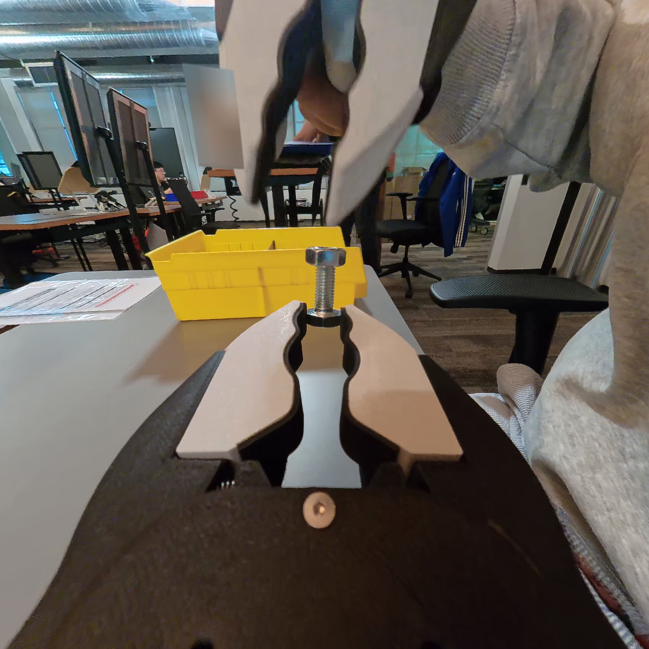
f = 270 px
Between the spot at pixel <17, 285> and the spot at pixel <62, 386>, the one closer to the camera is the spot at pixel <62, 386>.
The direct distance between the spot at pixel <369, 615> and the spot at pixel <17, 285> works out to 281.6 centimeters.
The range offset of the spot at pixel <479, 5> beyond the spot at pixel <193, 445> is 8.9 centimeters.
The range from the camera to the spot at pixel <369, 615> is 3.9 centimeters.
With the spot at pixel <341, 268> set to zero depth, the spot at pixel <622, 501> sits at -21.0 centimeters.
